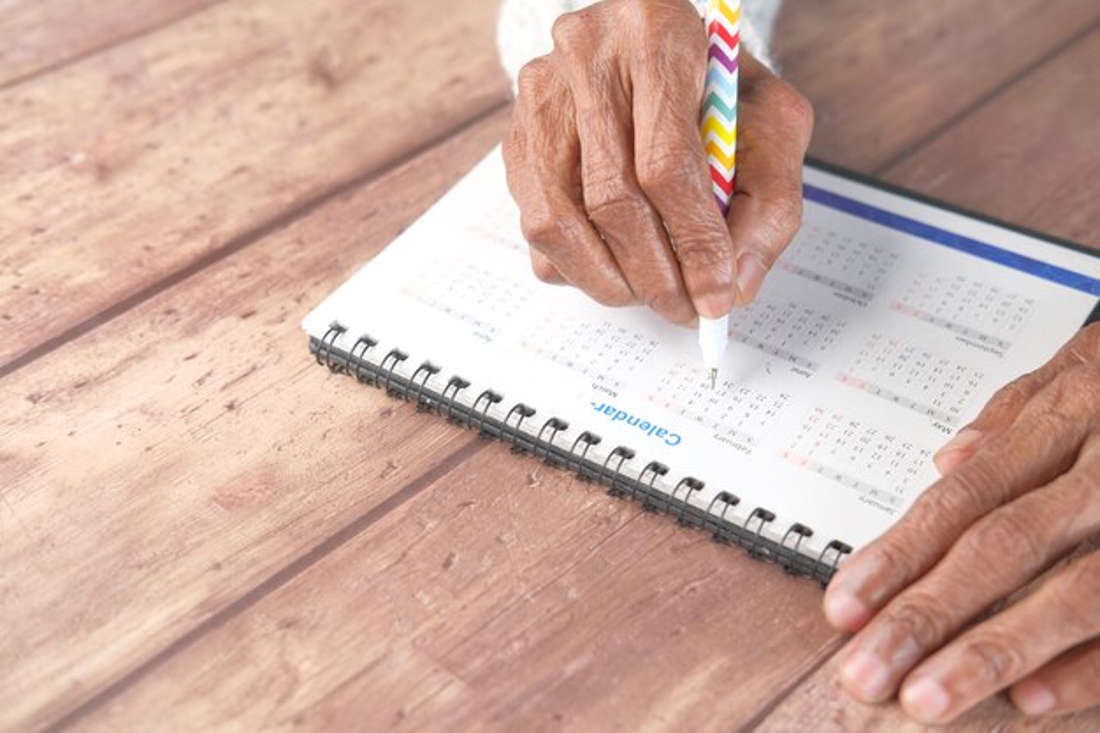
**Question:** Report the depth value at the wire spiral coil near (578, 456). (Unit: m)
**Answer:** 0.53 m

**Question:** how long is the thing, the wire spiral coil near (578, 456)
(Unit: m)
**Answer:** 0.15 m

